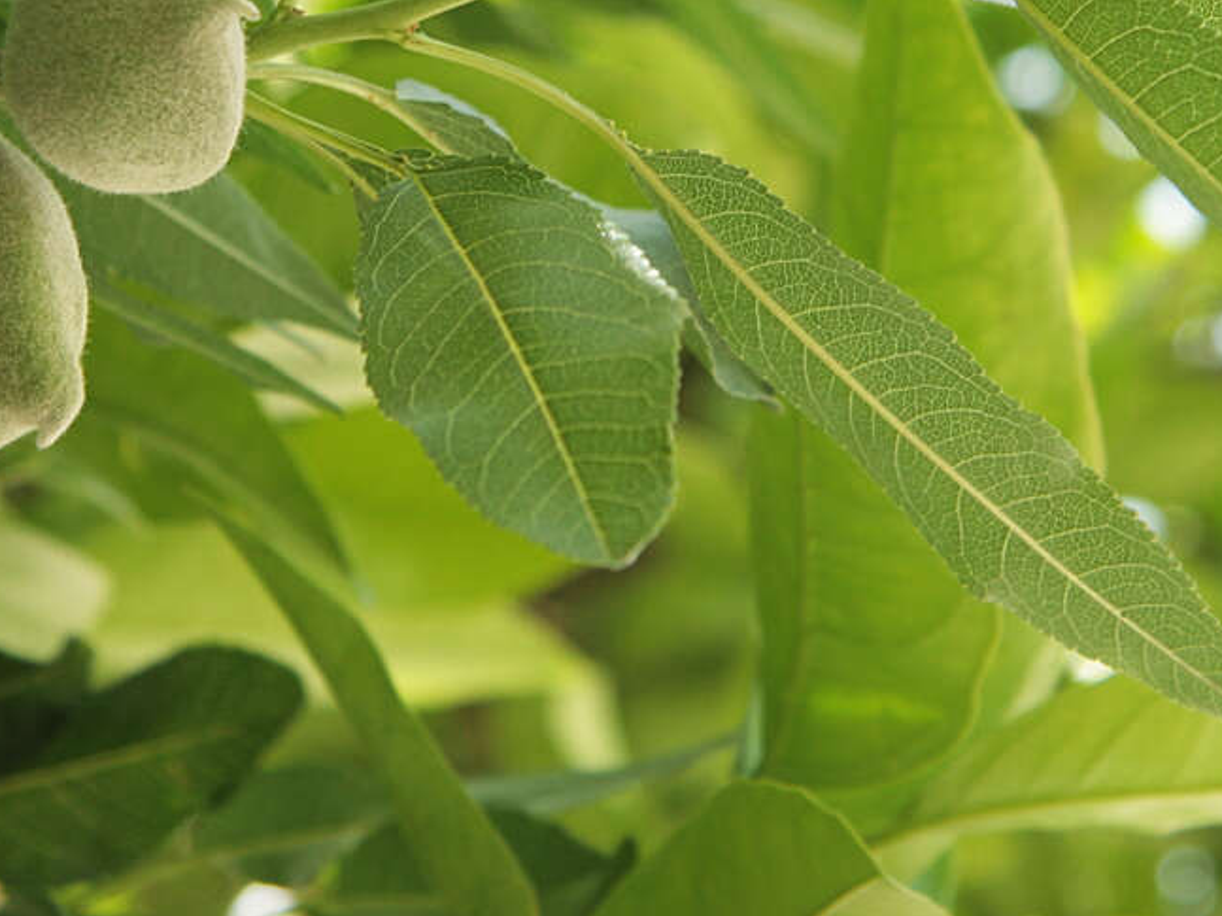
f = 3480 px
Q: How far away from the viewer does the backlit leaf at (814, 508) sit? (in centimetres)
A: About 41.6 centimetres.
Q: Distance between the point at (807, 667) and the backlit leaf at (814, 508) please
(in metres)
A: Somewhere around 0.020 metres.
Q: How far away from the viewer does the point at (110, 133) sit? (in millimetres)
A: It's 308 millimetres away.
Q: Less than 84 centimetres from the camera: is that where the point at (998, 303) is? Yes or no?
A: Yes
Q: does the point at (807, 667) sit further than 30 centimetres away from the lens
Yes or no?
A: Yes
